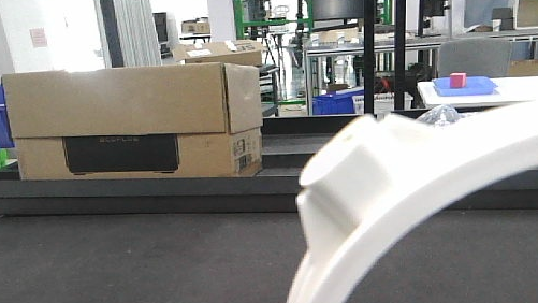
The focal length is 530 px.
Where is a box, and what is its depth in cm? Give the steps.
Pixel: (170, 121)
Edges: (11, 126), (261, 118)
Apparent span = sqrt((261 - 11)^2 + (126 - 118)^2) = 250 px
Physical span ≈ 50.3 cm
Distance = focal length * physical span / apparent span = 530 * 50.3 / 250 = 106.6 cm
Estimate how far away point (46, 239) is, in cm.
100.7
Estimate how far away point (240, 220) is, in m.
1.012
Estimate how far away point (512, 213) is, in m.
0.938
